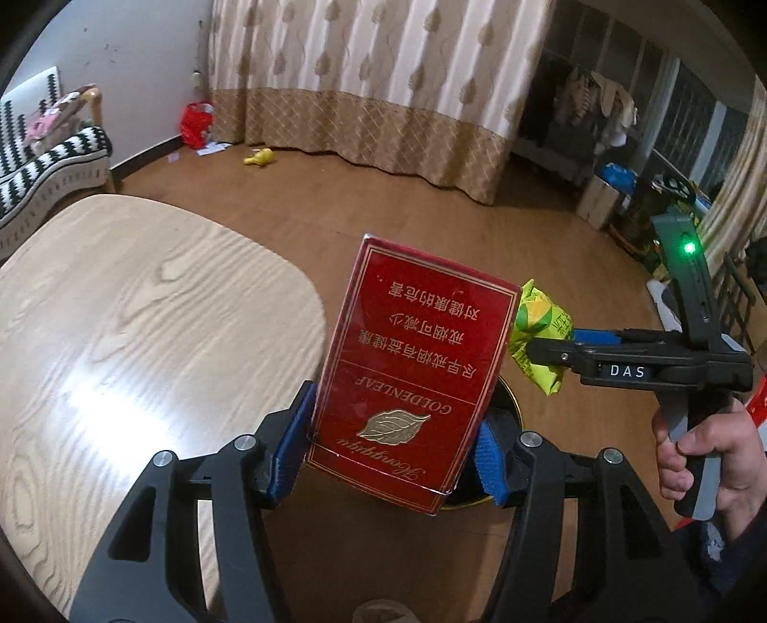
width across the dark red box:
2 inches
the green wrapper distance to camera:
8 inches
